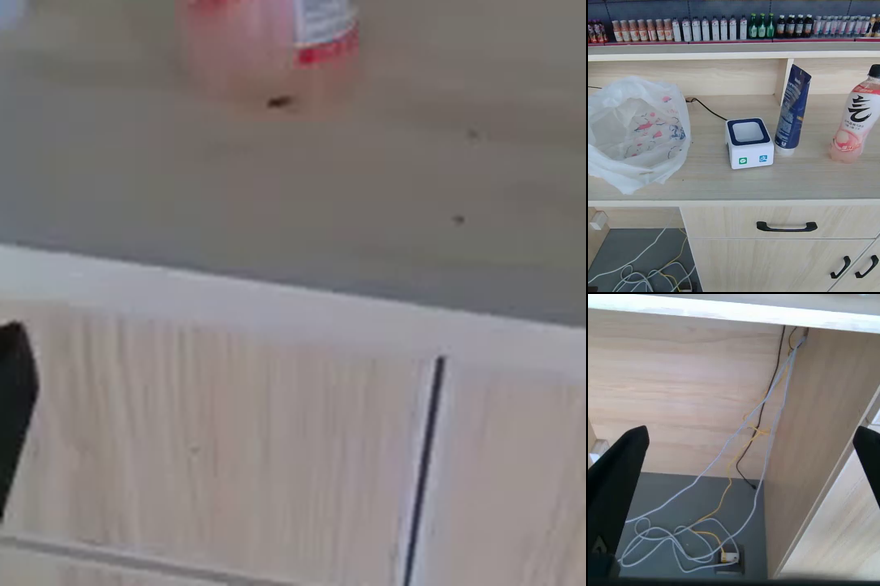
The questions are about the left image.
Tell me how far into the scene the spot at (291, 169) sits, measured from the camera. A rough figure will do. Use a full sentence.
The distance between the lens and the spot at (291, 169) is 15 in.
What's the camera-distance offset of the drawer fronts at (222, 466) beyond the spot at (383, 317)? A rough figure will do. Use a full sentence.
Measured from the camera, the drawer fronts at (222, 466) sit behind the spot at (383, 317) by 2 in.
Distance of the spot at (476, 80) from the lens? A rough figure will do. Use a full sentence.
The spot at (476, 80) appears at a camera distance of 17 in.
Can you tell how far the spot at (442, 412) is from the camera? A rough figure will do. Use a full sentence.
The spot at (442, 412) appears at a camera distance of 14 in.
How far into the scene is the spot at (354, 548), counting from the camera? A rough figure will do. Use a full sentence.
In camera coordinates, the spot at (354, 548) has a depth of 16 in.
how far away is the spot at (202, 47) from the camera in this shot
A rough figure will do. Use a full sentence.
The image puts the spot at (202, 47) at a depth of 15 in.
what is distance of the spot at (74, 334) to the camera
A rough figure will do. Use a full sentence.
The spot at (74, 334) appears at a camera distance of 14 in.
